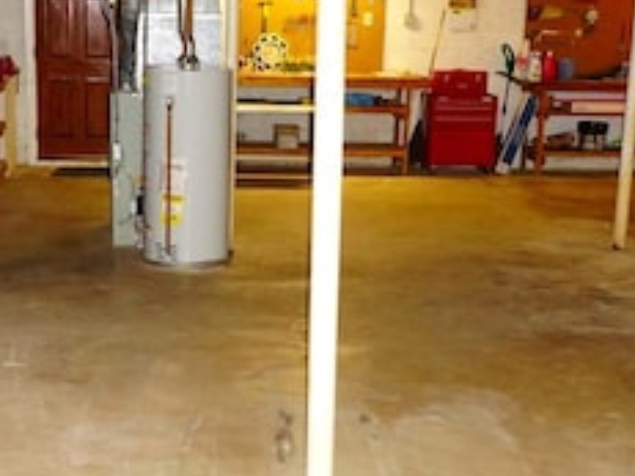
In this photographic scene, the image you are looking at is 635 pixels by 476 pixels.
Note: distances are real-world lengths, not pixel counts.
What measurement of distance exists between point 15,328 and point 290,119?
5.68 meters

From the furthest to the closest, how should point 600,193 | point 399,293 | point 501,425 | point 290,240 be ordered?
point 600,193 → point 290,240 → point 399,293 → point 501,425

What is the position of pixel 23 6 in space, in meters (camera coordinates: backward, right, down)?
(-10.51, -2.59, -2.02)

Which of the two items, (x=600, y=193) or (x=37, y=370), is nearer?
(x=37, y=370)

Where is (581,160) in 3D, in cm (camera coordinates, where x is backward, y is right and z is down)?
(-1144, 251, -72)

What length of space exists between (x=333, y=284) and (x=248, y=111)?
6.98 meters

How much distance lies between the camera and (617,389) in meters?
5.14

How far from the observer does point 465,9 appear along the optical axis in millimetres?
11137

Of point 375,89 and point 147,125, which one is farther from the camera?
point 375,89

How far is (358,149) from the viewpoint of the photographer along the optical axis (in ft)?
35.6

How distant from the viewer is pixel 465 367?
5.37 m

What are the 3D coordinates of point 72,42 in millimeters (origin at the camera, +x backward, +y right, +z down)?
(-10638, -2180, -1728)

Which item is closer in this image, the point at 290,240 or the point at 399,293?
the point at 399,293

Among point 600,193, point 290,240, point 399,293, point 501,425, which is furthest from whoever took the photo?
point 600,193

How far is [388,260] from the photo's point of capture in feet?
24.4

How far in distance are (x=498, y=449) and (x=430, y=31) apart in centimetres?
723

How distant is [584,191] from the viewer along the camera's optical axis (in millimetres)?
10328

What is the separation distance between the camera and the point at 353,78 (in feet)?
33.8

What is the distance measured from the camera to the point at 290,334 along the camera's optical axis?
19.1 feet

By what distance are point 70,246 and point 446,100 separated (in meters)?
4.45

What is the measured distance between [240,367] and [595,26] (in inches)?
280

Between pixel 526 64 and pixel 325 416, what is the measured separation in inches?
312

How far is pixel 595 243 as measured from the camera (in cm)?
816
